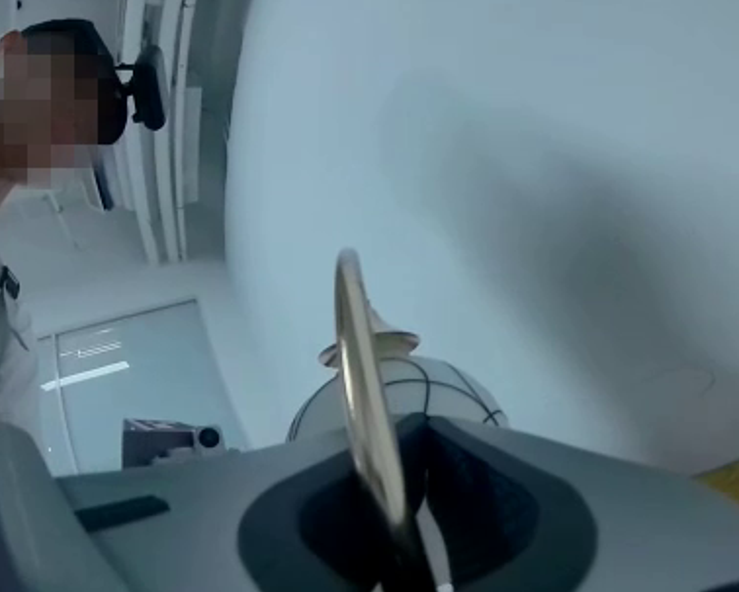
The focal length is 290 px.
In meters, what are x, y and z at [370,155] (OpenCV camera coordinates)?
(-0.005, -0.272, 0.535)

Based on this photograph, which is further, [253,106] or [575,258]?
[253,106]

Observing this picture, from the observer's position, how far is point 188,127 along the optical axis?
1483mm

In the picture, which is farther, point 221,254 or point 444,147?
point 221,254

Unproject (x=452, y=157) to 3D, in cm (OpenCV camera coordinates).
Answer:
(11.6, -20.1, 38.4)

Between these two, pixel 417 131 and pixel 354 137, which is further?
pixel 354 137

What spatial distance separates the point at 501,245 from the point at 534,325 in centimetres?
11.7

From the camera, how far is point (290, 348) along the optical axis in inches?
51.41

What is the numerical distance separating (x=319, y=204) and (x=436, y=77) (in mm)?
458

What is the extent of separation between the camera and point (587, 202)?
0.252m

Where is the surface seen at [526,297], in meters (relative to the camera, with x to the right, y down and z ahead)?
(0.204, 0.005, 0.348)

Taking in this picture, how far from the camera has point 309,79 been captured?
26.00 inches

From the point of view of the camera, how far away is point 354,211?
0.626 meters

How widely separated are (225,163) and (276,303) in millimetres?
1414

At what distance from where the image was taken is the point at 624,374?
0.852ft

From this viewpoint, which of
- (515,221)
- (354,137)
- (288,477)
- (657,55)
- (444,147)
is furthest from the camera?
(354,137)

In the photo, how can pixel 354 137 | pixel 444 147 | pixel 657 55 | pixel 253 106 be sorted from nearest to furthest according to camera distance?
pixel 657 55, pixel 444 147, pixel 354 137, pixel 253 106

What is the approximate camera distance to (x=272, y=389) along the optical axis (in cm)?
196.1

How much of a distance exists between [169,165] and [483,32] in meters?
1.931

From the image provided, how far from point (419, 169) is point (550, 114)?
22.5 centimetres

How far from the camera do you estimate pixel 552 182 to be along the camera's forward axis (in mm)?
279

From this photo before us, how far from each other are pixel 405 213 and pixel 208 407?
2.003 metres

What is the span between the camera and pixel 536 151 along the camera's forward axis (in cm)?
28.2
